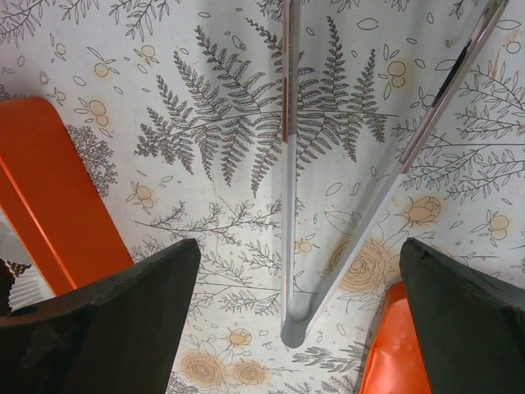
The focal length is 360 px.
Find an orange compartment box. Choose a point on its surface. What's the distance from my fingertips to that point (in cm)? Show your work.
Where the fingertips would meet: pixel (297, 244), depth ≈ 14.9 cm
Orange compartment box: pixel (12, 135), depth ≈ 19.5 cm
Ahead = object depth - fingertip depth = 19.5 - 14.9 = 4.6 cm
Right of the fingertips ≈ -15.9 cm
Down from the fingertips ≈ -5.5 cm
Total distance = √(ahead² + right² + down²) = √(4.6² + (-15.9)² + (-5.5)²) = 17.4 cm
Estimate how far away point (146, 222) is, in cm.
25.0
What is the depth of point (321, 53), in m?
0.19
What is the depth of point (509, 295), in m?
0.08
